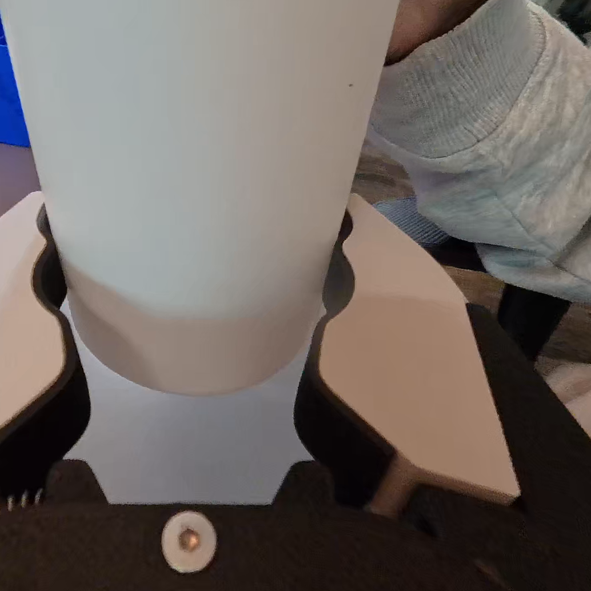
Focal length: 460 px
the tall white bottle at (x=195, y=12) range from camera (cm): 5.5
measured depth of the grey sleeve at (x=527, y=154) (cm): 26.9
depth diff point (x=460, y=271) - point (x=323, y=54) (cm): 138.4
